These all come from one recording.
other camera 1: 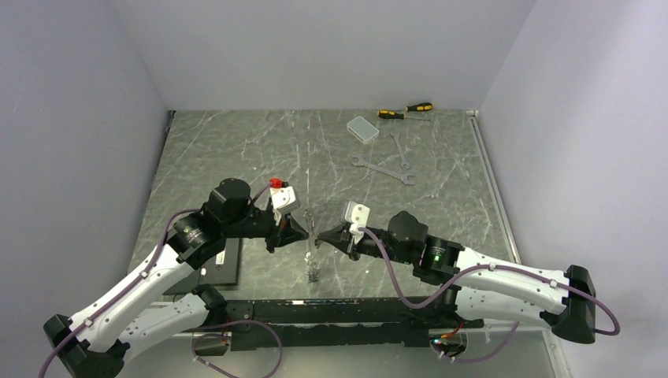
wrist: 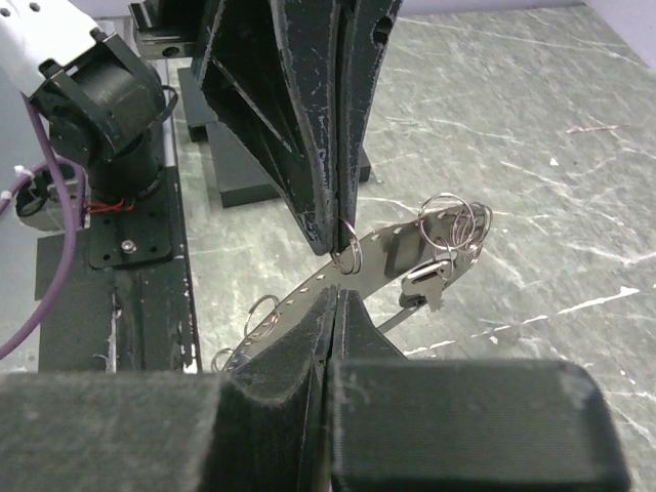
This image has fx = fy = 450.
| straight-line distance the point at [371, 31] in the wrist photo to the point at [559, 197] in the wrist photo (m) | 0.440 |
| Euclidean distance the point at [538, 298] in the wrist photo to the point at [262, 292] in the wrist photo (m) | 0.267 |
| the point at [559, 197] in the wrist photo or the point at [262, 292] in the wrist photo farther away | point at [559, 197] in the wrist photo |
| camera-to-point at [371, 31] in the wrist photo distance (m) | 0.137 |
